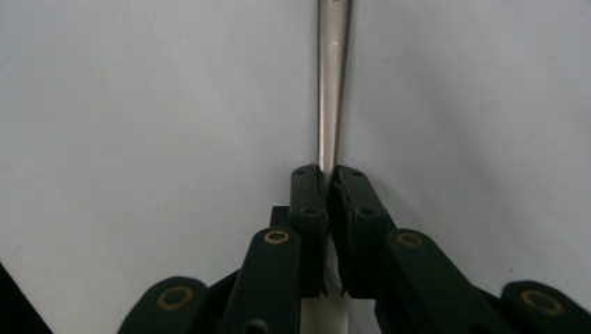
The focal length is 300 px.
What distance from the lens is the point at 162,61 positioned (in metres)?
0.108

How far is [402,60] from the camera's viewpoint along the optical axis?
10.6 centimetres

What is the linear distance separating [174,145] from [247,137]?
1.04 inches

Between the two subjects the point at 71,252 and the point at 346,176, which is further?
the point at 71,252

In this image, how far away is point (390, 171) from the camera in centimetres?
10.7

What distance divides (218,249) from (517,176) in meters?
0.110

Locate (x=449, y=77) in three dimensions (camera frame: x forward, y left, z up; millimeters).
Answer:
(106, -54, 32)

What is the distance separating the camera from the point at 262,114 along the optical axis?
0.108m

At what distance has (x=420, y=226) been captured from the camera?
10.8 centimetres

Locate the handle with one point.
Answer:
(333, 84)

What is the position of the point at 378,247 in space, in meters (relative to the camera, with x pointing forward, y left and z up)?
(0.072, -0.020, -0.019)

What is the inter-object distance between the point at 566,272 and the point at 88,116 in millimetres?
181

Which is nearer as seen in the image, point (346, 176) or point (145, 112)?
point (346, 176)

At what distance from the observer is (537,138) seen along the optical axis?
0.106 m

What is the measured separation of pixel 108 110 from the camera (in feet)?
0.358

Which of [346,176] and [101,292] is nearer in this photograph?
[346,176]

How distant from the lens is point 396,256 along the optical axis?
6.3 centimetres

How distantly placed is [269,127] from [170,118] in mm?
36
